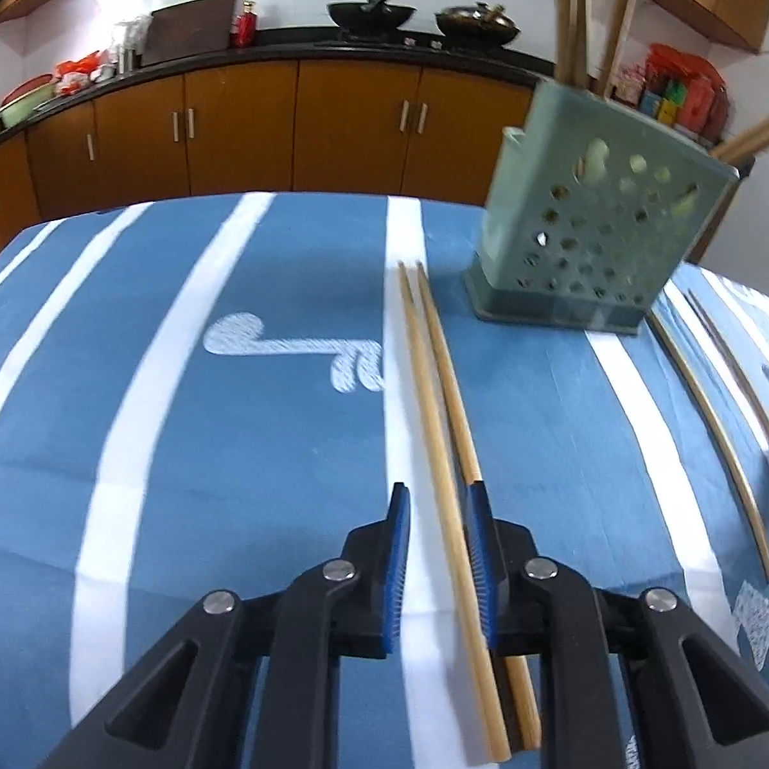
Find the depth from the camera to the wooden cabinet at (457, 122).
The wooden cabinet at (457, 122) sits about 1.080 m away.
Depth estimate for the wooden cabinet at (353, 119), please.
Approximately 1.014 m.
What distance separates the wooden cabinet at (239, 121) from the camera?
Depth: 0.914 m.
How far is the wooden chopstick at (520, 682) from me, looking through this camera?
0.111 m from the camera.
